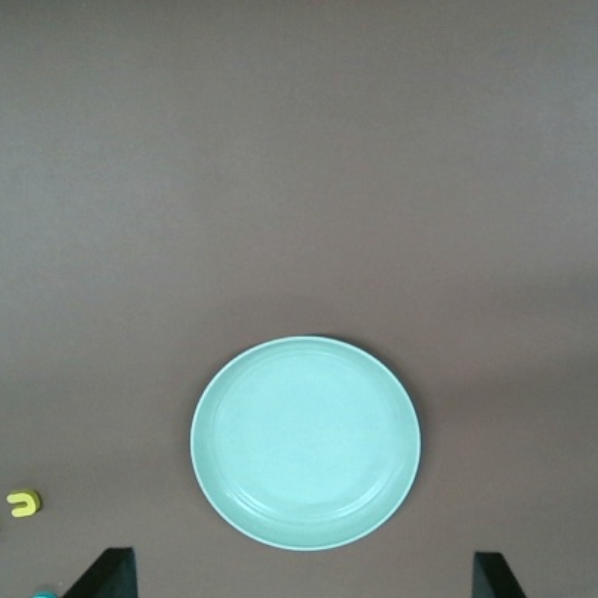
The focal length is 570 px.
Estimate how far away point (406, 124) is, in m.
0.456
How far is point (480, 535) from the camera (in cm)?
54.1
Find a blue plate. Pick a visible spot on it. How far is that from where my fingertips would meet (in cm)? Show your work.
Where the fingertips would meet: pixel (310, 564), depth ≈ 16.4 cm
Blue plate: pixel (306, 431), depth ≈ 51.2 cm
Ahead = object depth - fingertip depth = 51.2 - 16.4 = 34.8 cm
Right of the fingertips ≈ -2.6 cm
Down from the fingertips ≈ 0.7 cm
Distance = √(ahead² + right² + down²) = √(34.8² + (-2.6)² + 0.7²) = 34.9 cm
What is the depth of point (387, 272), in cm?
48.3
